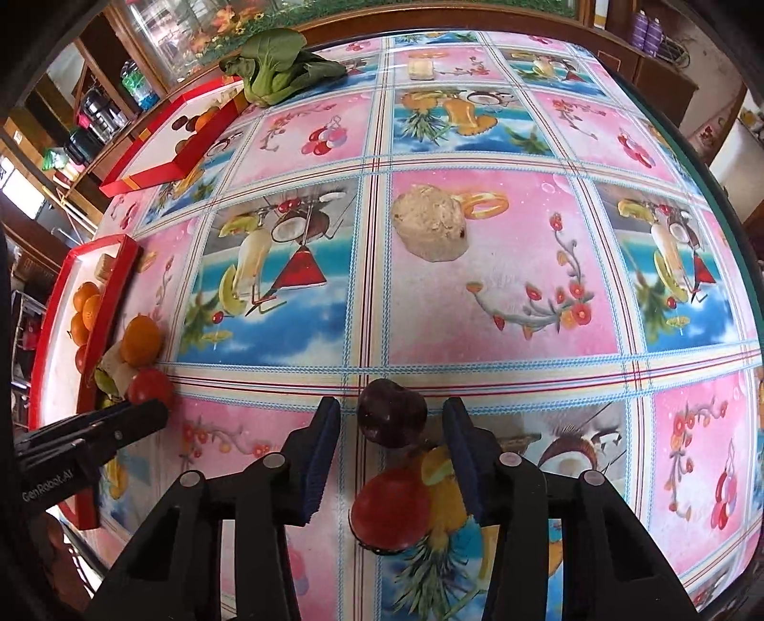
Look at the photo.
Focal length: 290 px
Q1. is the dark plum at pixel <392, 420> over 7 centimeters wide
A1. Nope.

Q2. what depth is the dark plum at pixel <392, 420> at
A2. 10.9 centimeters.

